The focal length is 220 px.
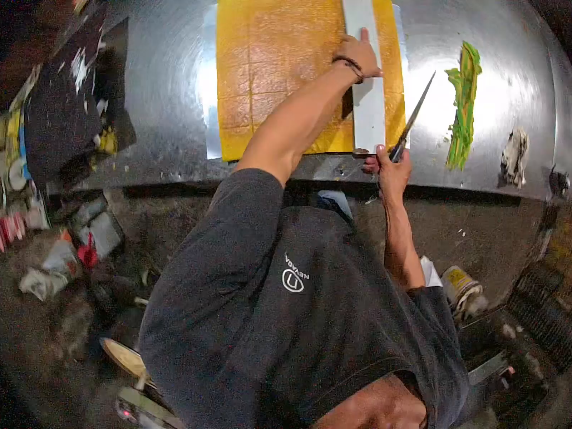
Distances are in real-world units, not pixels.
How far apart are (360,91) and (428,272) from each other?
1.606 m

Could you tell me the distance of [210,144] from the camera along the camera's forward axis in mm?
469

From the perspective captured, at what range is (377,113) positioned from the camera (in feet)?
1.317

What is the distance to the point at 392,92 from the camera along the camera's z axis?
15.46 inches

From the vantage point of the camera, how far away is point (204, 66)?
394 millimetres

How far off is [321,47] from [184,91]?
325 mm

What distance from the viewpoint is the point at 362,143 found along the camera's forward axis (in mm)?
426

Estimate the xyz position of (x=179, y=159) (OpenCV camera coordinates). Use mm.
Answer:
(-263, -133, 480)

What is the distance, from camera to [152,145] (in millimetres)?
461

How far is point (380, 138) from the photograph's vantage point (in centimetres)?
42.2

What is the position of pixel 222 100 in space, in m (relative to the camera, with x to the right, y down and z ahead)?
(-0.140, -0.241, 0.410)

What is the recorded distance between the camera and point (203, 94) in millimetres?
423

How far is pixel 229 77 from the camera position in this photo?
39.1cm

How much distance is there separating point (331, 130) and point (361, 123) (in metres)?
0.067

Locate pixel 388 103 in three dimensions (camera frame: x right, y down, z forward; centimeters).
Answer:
(22.3, -24.8, 40.2)

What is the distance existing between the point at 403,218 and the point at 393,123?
0.213 meters
